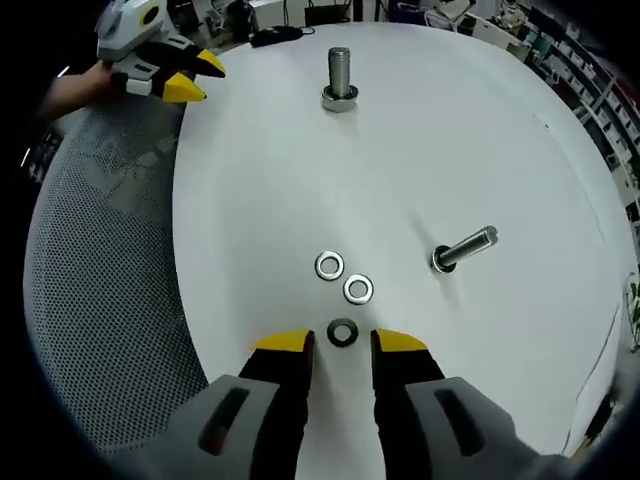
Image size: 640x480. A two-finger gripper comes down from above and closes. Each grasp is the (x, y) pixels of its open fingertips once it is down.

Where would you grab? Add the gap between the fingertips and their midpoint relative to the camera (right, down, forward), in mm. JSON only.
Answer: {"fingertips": [[437, 279], [479, 224]], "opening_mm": 49, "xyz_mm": [74, 6, 107]}

